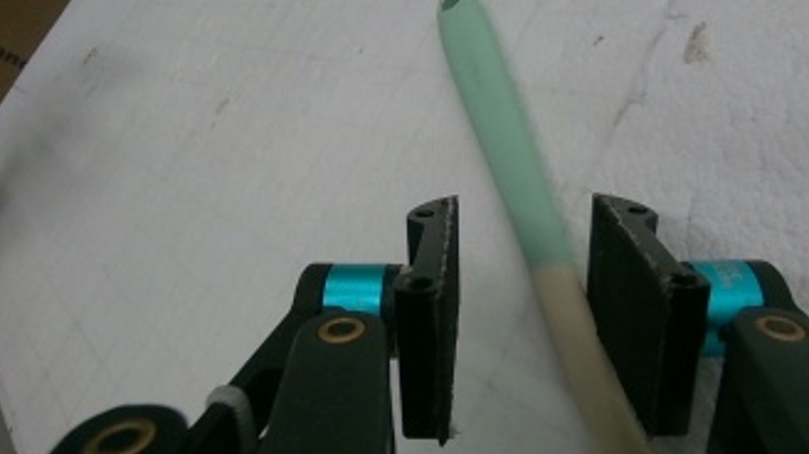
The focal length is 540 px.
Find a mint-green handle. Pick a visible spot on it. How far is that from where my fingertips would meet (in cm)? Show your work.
Where the fingertips would meet: at (514, 252), depth: about 11.2 cm
Mint-green handle: at (484, 80), depth: about 14.8 cm
Forward = object depth - fingertip depth = 14.8 - 11.2 = 3.6 cm
Right of the fingertips: about -0.5 cm
Down from the fingertips: about -4.5 cm
Straight-line distance = sqrt(forward^2 + right^2 + down^2) = sqrt(3.6^2 + (-0.5)^2 + (-4.5)^2) = 5.8 cm
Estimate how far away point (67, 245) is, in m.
0.27
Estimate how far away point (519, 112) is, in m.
0.14
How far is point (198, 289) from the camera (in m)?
0.19
